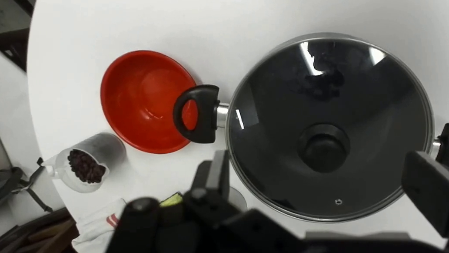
Let's figure out how wide the central black knob is.
A. 3.8 inches
B. 1.3 inches
C. 2.3 inches
D. 0.8 inches
Answer: C
Can you tell how far the central black knob is from the camera?
A. 60.9 inches
B. 6.6 inches
C. 13.9 inches
D. 29.1 inches
Answer: C
